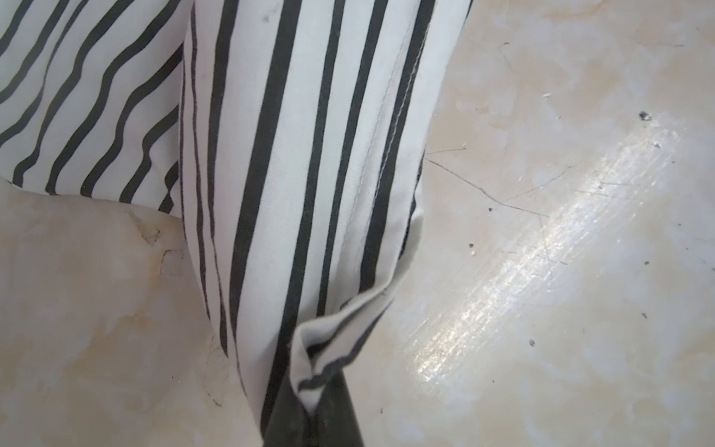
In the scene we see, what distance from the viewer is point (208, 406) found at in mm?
179

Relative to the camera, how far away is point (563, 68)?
0.571 feet

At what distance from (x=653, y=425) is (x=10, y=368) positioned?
1.009 ft

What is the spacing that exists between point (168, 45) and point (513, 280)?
19.5cm

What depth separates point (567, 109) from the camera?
17.5 centimetres

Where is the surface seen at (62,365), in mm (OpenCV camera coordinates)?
(-153, 69, 175)

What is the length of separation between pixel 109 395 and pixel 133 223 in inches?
3.26

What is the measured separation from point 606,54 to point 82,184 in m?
0.257

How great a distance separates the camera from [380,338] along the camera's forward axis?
0.180m

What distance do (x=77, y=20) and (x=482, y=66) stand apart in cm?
20.4

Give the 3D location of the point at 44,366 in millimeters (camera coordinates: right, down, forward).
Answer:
(-163, 70, 175)

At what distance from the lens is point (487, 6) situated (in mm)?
171

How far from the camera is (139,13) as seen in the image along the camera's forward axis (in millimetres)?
162

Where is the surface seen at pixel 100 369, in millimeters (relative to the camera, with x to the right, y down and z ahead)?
(-132, 70, 176)

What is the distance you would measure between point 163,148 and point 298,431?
0.479 ft

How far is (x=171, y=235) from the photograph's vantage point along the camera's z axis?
17.3 cm

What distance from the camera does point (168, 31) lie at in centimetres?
16.3

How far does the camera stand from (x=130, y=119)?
0.166 metres
